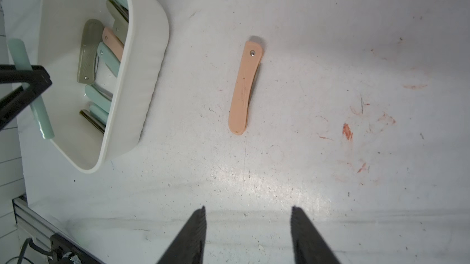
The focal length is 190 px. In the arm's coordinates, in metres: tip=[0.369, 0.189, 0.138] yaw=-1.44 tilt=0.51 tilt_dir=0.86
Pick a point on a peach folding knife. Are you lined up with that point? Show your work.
Peach folding knife: at (245, 87)
Spot straight below the gripper: (286, 151)
Error right in the picture ≈ -0.045 m
Error up in the picture ≈ 0.066 m
Picture right, in the arm's axes = (cos(yaw), sin(yaw)) = (cos(-1.44), sin(-1.44)) = (0.130, -0.991)
Picture up, in the arm's axes = (-sin(yaw), cos(yaw)) = (0.991, 0.130)
Move = error right × picture right + error up × picture up = -0.045 × (0.130, -0.991) + 0.066 × (0.991, 0.130) = (0.060, 0.053) m
New position = tip + move = (0.369, 0.189) + (0.060, 0.053) = (0.429, 0.242) m
Length of the move = √(0.060² + 0.053²) = 0.080 m
Lined up (within 0.02 m)? 0.080 ≥ 0.02, so no
